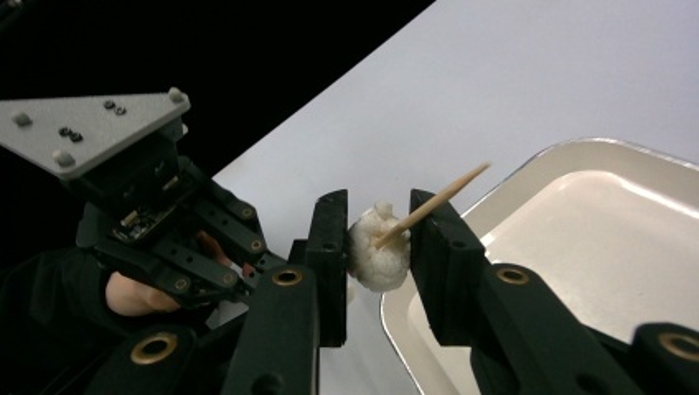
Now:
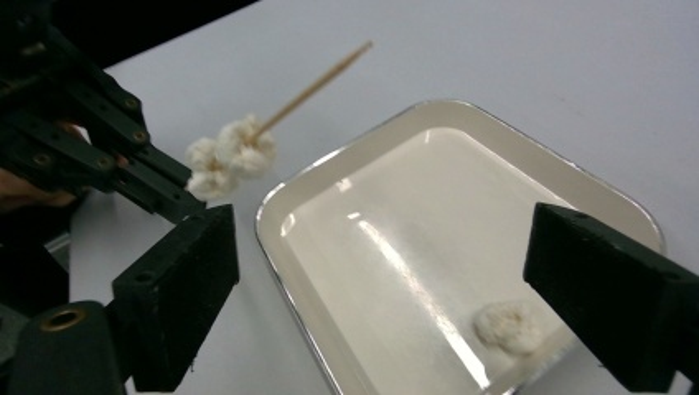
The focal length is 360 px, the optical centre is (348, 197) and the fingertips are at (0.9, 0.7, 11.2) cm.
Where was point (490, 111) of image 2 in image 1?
[644, 143]
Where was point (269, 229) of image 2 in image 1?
[395, 320]
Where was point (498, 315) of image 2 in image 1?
out of view
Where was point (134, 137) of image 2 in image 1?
[252, 247]
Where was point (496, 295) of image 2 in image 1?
out of view
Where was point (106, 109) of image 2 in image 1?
[227, 223]
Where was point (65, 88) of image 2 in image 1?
[194, 210]
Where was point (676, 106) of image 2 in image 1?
out of view
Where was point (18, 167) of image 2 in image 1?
[166, 292]
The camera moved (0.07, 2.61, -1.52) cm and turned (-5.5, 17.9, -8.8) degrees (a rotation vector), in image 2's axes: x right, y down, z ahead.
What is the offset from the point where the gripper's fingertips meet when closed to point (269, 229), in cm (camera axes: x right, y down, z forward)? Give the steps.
Match in image 1: (395, 320)
Lens distortion: small
Corrected for the turn = (395, 320) rotated by (5.5, -17.9, 8.8) degrees = (265, 281)
Shift in y = 281 - 229 = 52 px
Pixels from centre = 281 - 197 = 84 px
Depth = (focal length · move down - pixels from centre · move ahead) / shift = (360 · 2.61 - 84 · (-1.52)) / 52 = (939.6 - (-127.68)) / 52 = 1067.28 / 52 = 20.5 cm
Right of the camera = (x - centre x) · depth / focal length = (269 - 348) · 20.5 / 360 = -4.5 cm
Down from the camera = (y - centre y) · depth / focal length = (229 - 197) · 20.5 / 360 = 1.8 cm
From the fingertips = (right, down, depth) - fingertips = (-4.5, 1.8, 20.5) - (0.9, 0.7, 11.2) = (-5.4, 1.1, 9.3) cm
Is that point where the fingertips would close? no
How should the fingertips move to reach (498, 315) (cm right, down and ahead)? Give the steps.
Match in image 1: out of view, so can't triangulate
Depth ≈ 14.7 cm
Right of the camera = (x - centre x) · depth / focal length = (498 - 348) · 14.7 / 360 = 6.1 cm
Down from the camera = (y - centre y) · depth / focal length = (315 - 197) · 14.7 / 360 = 4.8 cm
From the fingertips = (right, down, depth) - fingertips = (6.1, 4.8, 14.7) - (0.9, 0.7, 11.2) = (5.2, 4.1, 3.5) cm
Is that point where the fingertips would close? no
